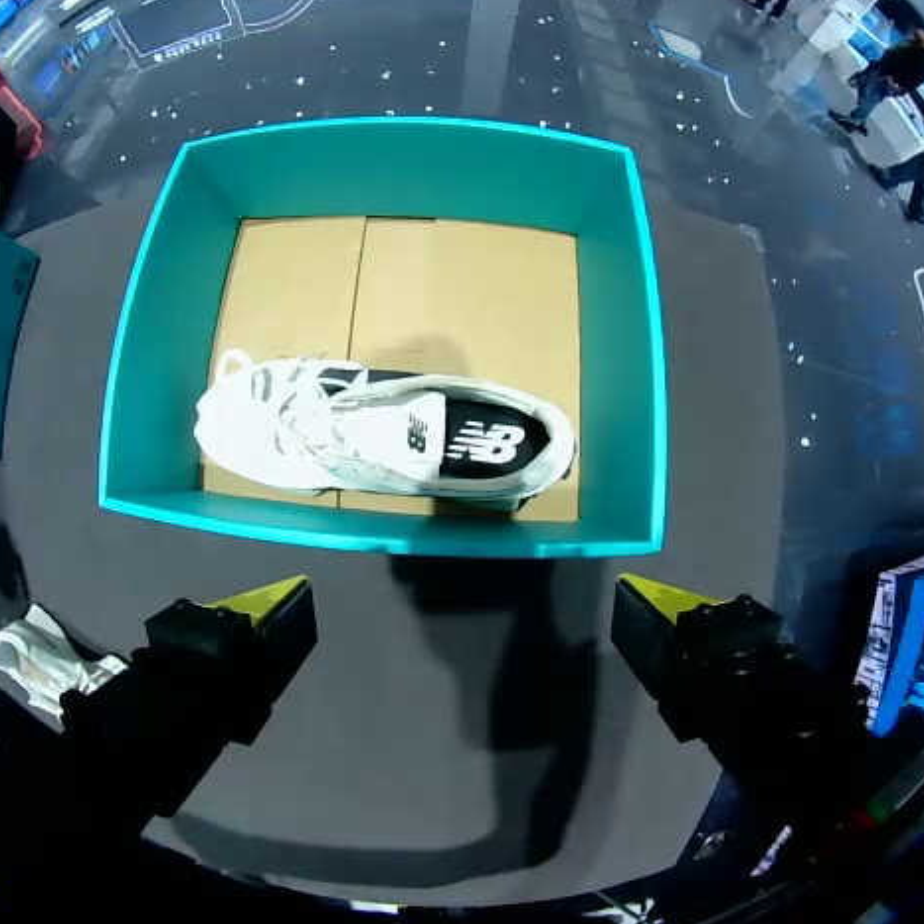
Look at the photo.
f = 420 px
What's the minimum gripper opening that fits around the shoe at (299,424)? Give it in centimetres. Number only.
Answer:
8.1
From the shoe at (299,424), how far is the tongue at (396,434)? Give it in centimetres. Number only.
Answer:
7.1
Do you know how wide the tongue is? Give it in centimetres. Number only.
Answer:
4.3
